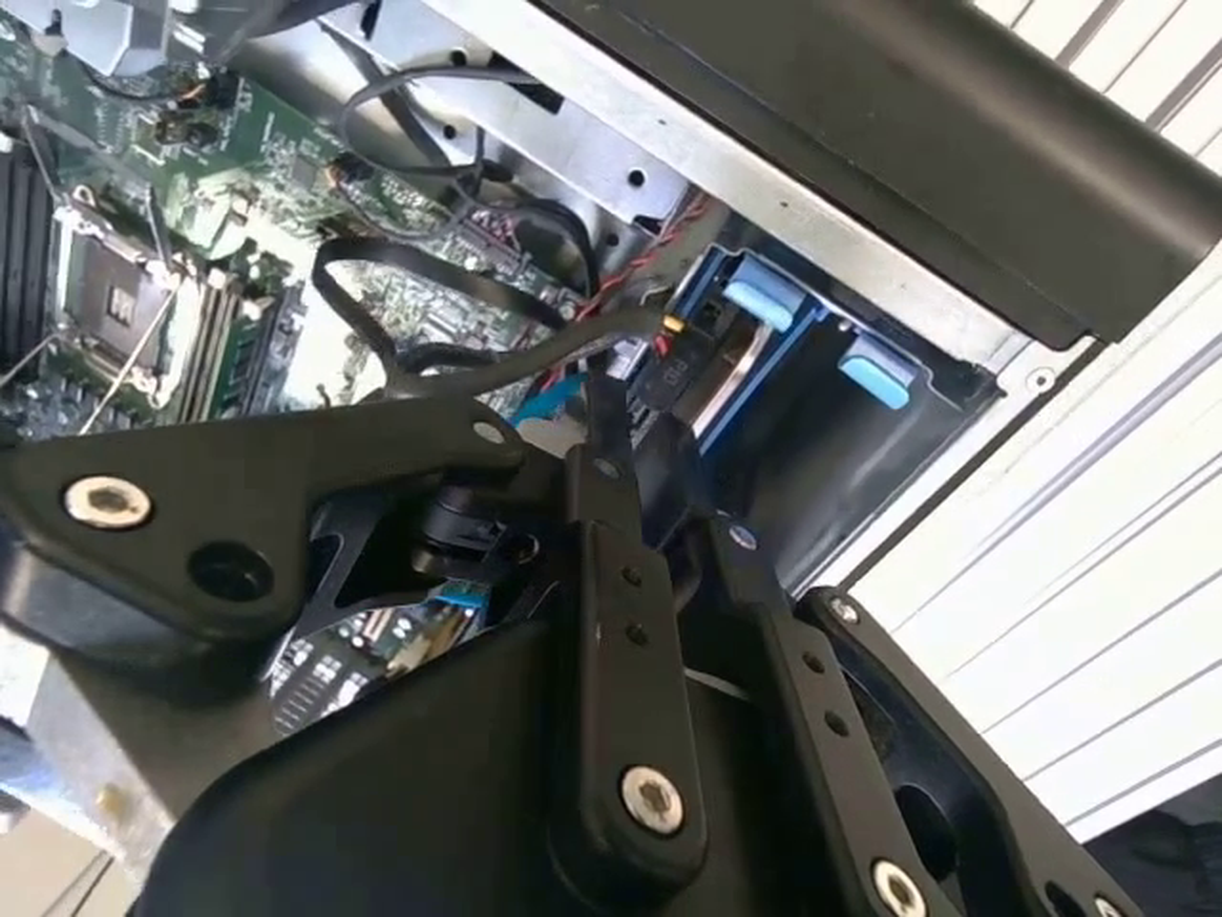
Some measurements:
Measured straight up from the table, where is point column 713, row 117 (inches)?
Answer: 6.1in.
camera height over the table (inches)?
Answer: 12.2in.
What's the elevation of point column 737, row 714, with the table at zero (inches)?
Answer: 9.6in.
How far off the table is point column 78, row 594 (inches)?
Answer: 10.7in.
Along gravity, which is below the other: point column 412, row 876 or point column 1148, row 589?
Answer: Point column 1148, row 589.
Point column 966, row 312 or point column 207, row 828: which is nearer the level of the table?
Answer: Point column 966, row 312.
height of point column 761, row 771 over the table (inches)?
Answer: 9.9in.
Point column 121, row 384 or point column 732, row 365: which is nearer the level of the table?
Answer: Point column 121, row 384.
